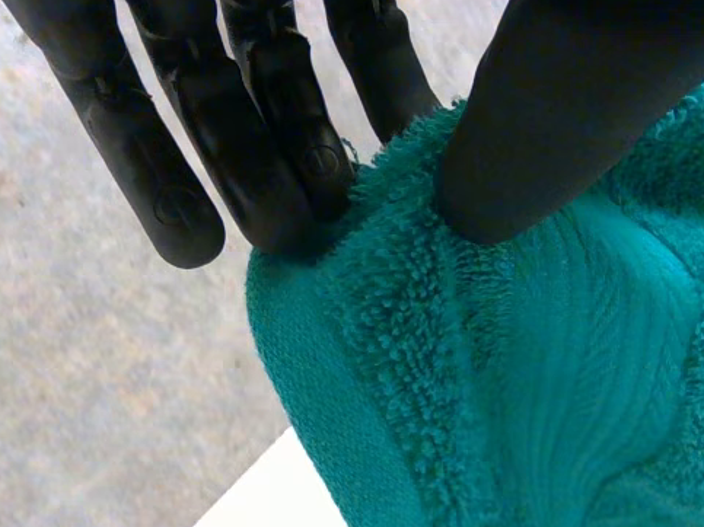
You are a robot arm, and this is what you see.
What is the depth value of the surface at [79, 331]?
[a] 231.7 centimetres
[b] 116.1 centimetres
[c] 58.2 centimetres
c

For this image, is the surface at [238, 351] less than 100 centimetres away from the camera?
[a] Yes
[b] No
a

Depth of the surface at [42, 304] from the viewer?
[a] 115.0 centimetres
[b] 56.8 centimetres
b

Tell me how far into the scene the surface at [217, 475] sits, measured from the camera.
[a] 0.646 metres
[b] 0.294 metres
a

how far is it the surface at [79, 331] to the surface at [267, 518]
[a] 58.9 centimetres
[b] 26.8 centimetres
b

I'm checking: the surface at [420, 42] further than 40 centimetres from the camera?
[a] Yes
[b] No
a

